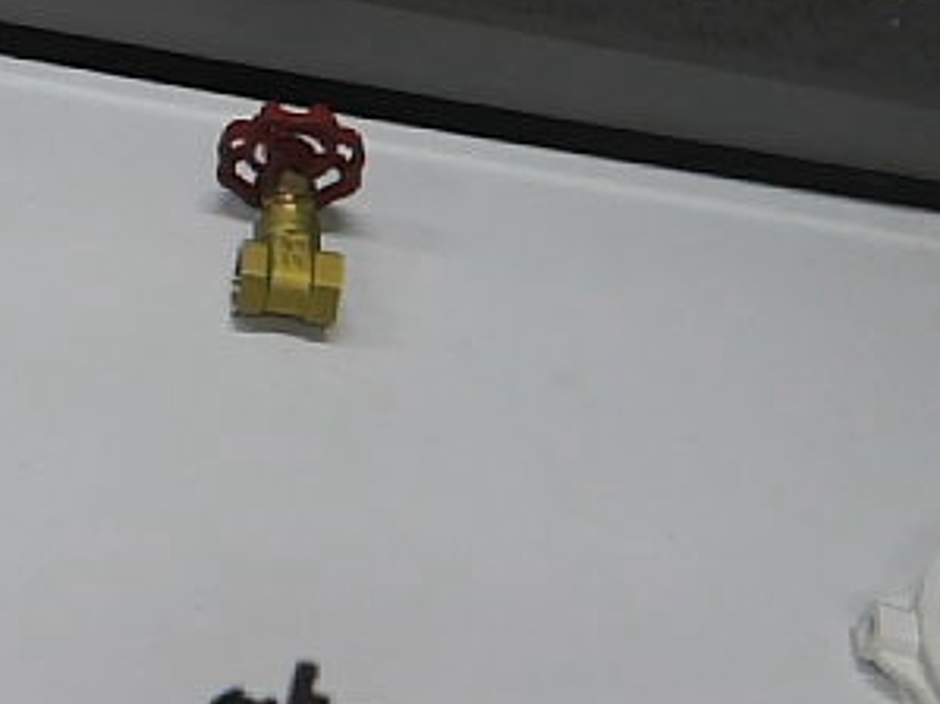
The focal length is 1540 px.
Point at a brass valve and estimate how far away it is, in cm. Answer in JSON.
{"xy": [293, 158], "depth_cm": 52.4}
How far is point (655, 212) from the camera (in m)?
0.59
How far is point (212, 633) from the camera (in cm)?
42.2
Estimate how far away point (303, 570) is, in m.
0.44
